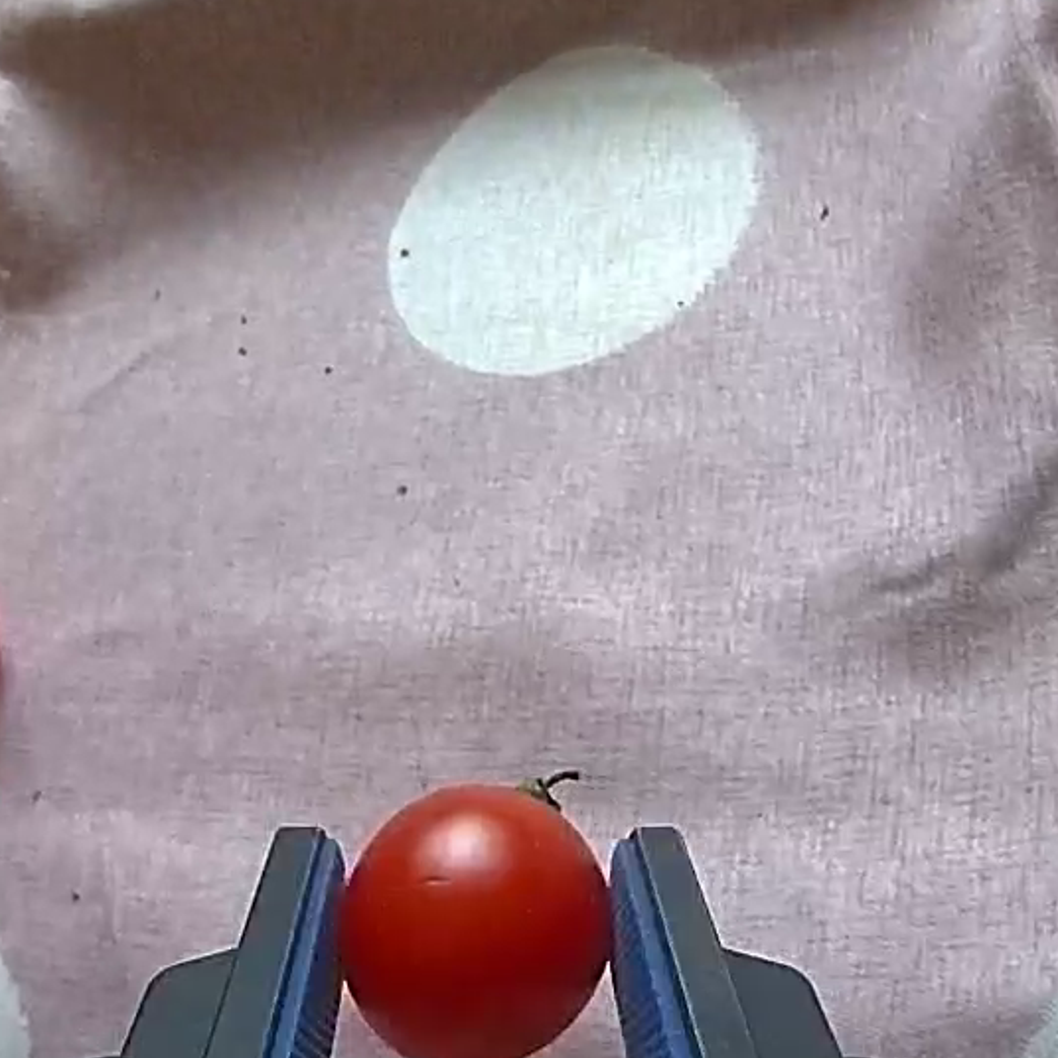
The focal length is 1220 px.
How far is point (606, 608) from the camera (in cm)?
17.0
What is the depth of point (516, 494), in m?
0.186
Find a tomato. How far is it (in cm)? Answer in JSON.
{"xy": [478, 920], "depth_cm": 11.2}
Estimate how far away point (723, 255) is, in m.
0.191
